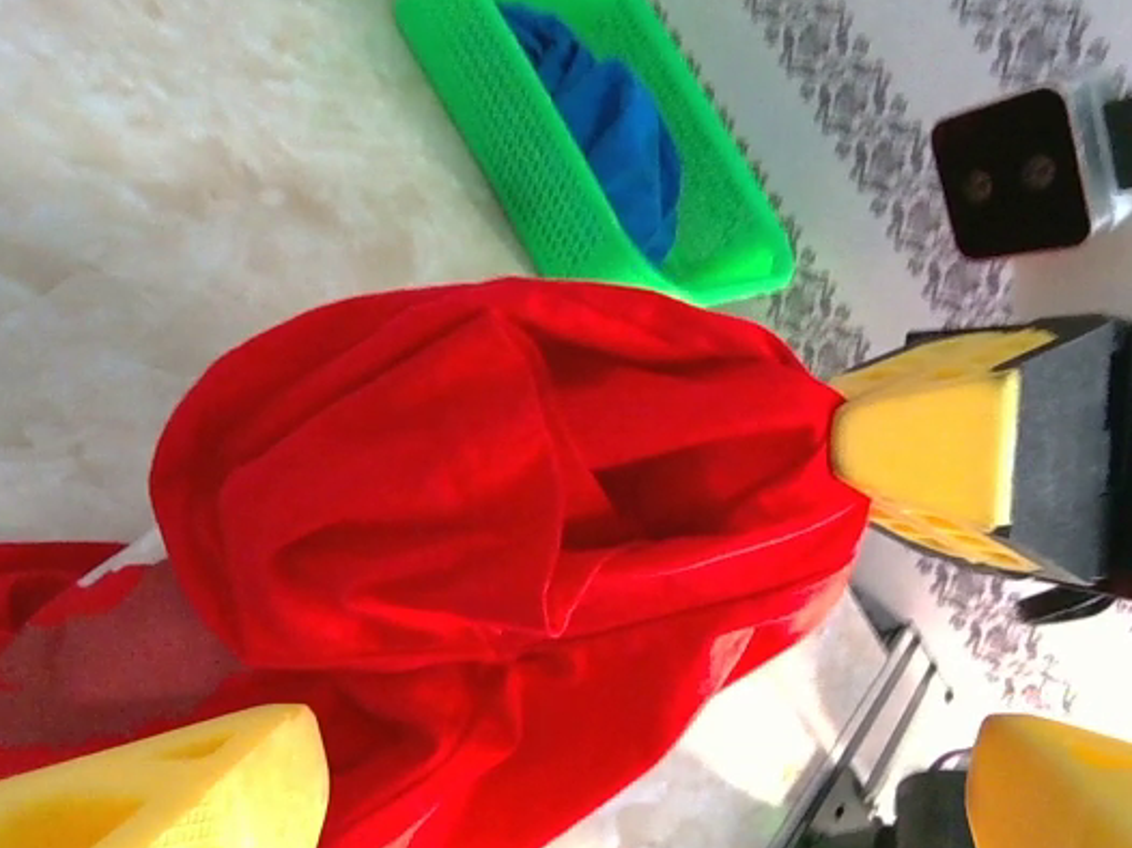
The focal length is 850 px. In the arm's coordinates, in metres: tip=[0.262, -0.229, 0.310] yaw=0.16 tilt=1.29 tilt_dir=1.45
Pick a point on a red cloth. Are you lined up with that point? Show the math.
Red cloth: at (489, 521)
Where the gripper would land if it went straight down: below the image
Error right in the image: about 0.015 m
Error up in the image: about 0.073 m
Image right, in the arm's axes = (cos(yaw), sin(yaw)) = (cos(0.16), sin(0.16)) = (0.987, 0.159)
Image up, in the arm's axes = (-sin(yaw), cos(yaw)) = (-0.159, 0.987)
Move = error right * image right + error up * image up = 0.015 * (0.987, 0.159) + 0.073 * (-0.159, 0.987) = (0.003, 0.074) m
Goal = tip + move = (0.262, -0.229) + (0.003, 0.074) = (0.265, -0.155) m
Length of the move = sqrt(0.003^2 + 0.074^2) = 0.074 m
Lined up (within 0.02 m)? 0.074 >= 0.02, so no
